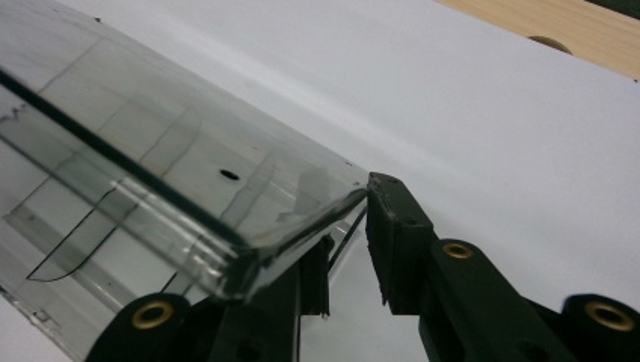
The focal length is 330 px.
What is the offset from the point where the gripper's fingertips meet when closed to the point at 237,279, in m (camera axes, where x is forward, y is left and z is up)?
(-0.051, 0.024, -0.012)

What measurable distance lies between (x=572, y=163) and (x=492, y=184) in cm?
5.6

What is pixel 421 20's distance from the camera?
10.10 inches

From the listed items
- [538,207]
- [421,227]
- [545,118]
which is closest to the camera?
[421,227]

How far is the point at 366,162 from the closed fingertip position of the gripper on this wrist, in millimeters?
100

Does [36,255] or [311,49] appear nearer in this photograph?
[36,255]

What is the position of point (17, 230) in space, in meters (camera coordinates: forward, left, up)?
(0.192, 0.178, -0.029)

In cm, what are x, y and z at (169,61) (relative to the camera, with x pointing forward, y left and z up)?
(24.2, 11.1, 8.9)

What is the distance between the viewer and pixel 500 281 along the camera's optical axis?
0.200 feet

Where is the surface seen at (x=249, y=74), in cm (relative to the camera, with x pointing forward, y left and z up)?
(23.6, 5.0, 7.6)

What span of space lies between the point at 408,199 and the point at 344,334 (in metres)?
0.111

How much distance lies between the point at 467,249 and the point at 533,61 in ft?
0.770

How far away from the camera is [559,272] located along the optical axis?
0.181m

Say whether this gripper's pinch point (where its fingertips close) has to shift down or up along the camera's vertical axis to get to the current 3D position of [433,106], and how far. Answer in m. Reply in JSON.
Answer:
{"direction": "up", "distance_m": 0.057}

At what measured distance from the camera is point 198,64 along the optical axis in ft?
0.789

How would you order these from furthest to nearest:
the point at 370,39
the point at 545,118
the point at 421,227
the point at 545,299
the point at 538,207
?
the point at 370,39, the point at 545,118, the point at 538,207, the point at 545,299, the point at 421,227

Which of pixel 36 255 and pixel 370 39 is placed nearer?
pixel 36 255

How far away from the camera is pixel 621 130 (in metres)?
0.217

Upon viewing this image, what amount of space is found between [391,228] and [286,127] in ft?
0.505

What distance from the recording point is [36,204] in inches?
7.75

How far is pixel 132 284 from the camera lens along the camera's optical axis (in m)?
0.178

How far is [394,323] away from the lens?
17.1 cm

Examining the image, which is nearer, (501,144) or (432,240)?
(432,240)

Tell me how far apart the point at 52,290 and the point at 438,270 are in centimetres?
20.9

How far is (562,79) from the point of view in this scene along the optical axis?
23.4 centimetres

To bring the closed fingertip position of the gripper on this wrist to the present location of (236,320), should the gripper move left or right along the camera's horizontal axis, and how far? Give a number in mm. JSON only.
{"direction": "left", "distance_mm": 23}

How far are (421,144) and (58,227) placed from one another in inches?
8.94
